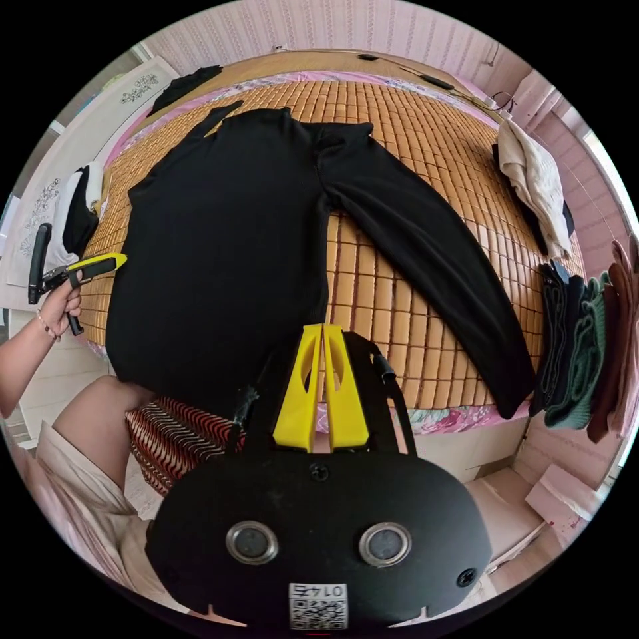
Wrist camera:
**Is the spot at <347, 415> or the spot at <197, 275> the nearer one?**
the spot at <347, 415>

**How far from the spot at <242, 204> is the spot at <170, 426>?**
499 millimetres

**How much distance separates the camera from the spot at <236, 317>?**
230 millimetres

